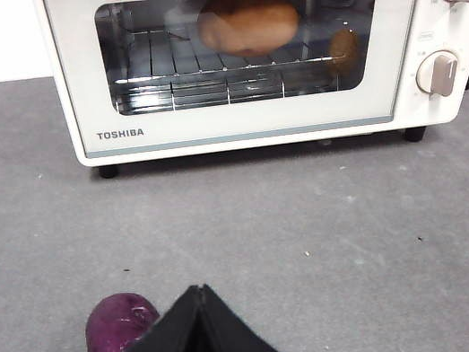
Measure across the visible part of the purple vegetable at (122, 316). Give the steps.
Physical size: about 3.9 cm
Edge pixels: (87, 348), (144, 298)
Size in the image = sqrt((144 - 87)^2 + (348 - 298)^2) = 76 px
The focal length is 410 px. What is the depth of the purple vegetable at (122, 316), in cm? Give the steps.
Distance = focal length * physical size / size in the image = 410 * 3.9 / 76 = 21.0 cm
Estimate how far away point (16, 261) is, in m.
0.324
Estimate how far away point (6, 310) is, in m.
0.283
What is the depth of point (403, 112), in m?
0.379
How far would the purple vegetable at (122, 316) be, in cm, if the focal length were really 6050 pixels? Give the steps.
Distance = focal length * physical size / size in the image = 6050 * 3.9 / 76 = 310.5 cm
